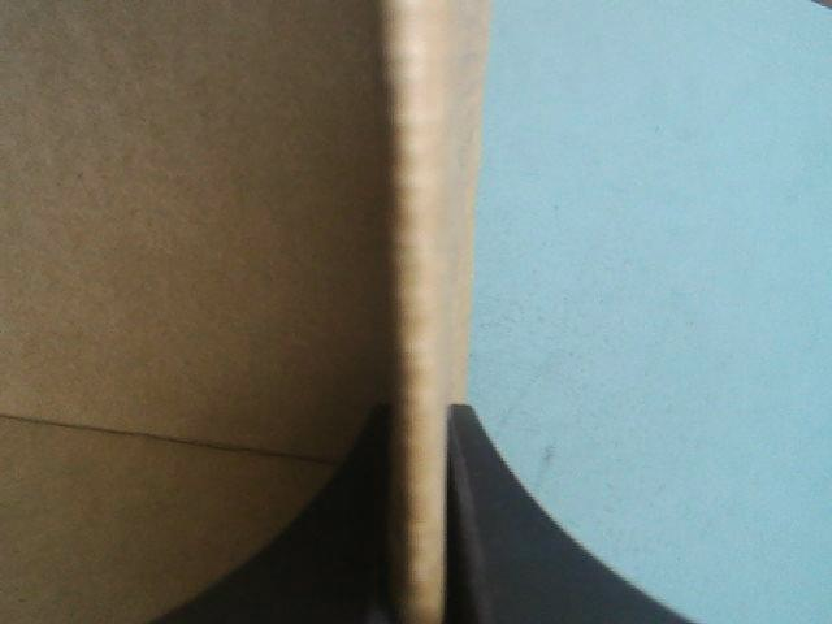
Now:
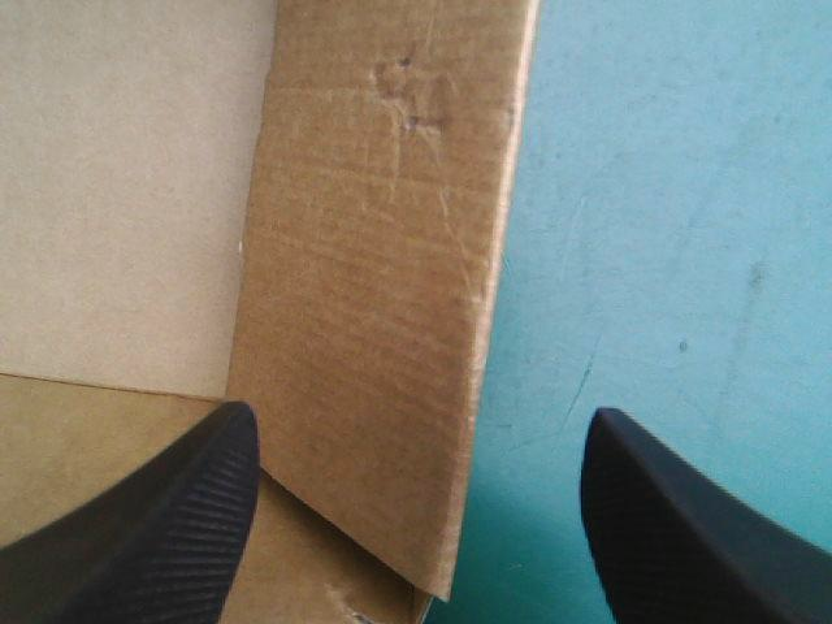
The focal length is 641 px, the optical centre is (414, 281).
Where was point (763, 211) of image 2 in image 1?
[560, 411]
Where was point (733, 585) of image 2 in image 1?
on the gripper
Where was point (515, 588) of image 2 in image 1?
out of view
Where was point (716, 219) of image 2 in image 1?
[530, 410]
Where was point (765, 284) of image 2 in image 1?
[556, 460]
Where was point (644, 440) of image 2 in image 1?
on the gripper
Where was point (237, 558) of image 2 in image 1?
on the gripper
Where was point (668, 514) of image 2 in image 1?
on the gripper
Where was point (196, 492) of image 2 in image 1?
on the gripper
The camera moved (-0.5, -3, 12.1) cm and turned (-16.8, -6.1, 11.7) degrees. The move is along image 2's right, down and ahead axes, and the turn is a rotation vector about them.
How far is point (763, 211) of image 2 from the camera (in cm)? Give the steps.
Same point in image 1: (560, 411)
Lens distortion: small
Corrected for the turn = (560, 411) rotated by (16.8, 6.1, -11.7) degrees = (637, 183)
Shift in x = 637 − 763 = -126 px
Pixels from centre = 637 − 414 = 223 px
Depth = (focal length × move right − pixels from centre × move ahead) ÷ shift = (641 × (-0.5) − 223 × 12.1) ÷ (-126) = (-320.5 − 2698.3) ÷ (-126) = -3018.8 ÷ (-126) = 24.0 cm
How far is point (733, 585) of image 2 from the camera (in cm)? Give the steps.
Same point in image 1: it moves with the camera, so can't triangulate
Estimated depth ≈ 6.9 cm
